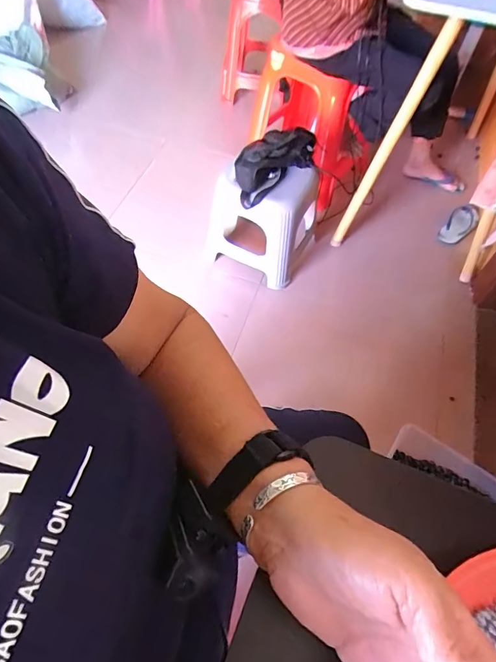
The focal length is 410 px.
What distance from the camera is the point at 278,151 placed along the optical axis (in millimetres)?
1151

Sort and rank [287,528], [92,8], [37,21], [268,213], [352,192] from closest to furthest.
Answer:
[287,528]
[268,213]
[352,192]
[37,21]
[92,8]

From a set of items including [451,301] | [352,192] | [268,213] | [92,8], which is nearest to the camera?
[268,213]

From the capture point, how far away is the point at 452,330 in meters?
1.477

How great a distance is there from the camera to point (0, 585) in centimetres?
16.5

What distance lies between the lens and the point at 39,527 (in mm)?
178

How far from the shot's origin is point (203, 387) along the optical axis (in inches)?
11.53

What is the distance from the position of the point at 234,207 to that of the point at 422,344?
0.846 metres

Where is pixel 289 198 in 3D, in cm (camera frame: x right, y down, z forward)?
(13.4, -42.7, 131.7)

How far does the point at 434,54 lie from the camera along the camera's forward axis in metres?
0.998

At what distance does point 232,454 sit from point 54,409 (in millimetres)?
115

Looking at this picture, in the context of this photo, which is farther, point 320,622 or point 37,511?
point 320,622

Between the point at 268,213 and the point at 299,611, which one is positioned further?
the point at 268,213

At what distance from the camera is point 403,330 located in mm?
1544

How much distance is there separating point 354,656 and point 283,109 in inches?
79.24

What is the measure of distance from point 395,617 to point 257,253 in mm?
1180

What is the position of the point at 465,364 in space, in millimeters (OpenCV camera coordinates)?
(747, 113, 1415)

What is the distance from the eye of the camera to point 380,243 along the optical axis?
160.7 centimetres

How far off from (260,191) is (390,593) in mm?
1087

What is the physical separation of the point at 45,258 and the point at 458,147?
7.016 feet

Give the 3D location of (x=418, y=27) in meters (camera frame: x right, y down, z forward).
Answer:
(0.502, -0.895, 1.209)

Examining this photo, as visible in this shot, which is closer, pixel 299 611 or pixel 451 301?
pixel 299 611

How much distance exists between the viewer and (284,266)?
1334 millimetres
